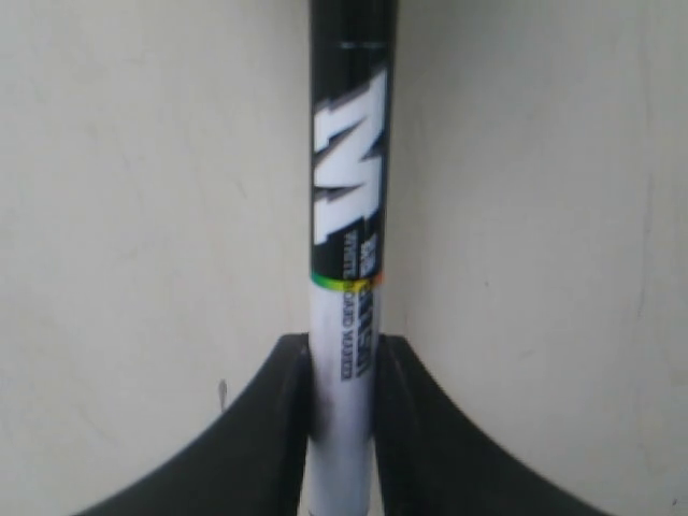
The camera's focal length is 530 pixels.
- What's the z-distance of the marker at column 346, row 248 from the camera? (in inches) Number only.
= 3.6
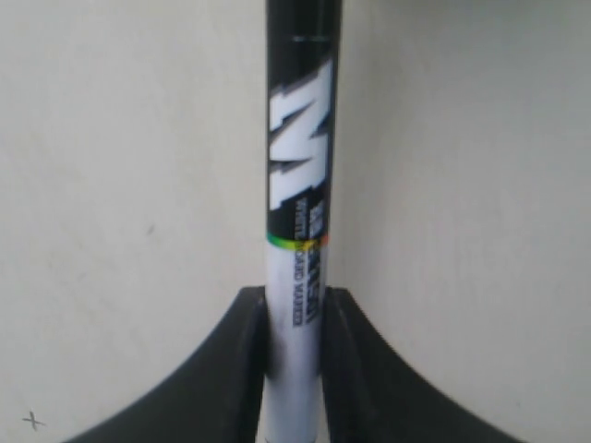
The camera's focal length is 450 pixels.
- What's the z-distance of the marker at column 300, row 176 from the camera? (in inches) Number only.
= 3.5
